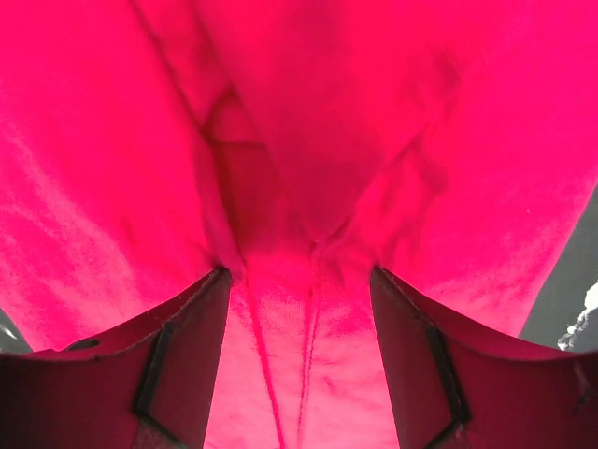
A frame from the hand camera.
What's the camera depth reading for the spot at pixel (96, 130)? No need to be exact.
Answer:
118 millimeters
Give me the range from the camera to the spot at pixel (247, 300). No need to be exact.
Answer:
156 millimeters
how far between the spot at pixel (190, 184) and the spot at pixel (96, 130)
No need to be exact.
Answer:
34 millimeters
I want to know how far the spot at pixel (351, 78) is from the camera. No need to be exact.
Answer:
112 millimeters
